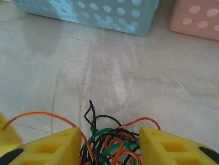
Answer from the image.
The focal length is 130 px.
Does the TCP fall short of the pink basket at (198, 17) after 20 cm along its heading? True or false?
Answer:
false
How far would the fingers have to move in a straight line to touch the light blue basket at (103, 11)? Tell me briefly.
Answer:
Measured at the fingertips, my distance to the light blue basket at (103, 11) is 11.9 cm.
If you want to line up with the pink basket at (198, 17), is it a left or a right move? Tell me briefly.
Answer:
With respect to the fingers, the pink basket at (198, 17) is located on the right.
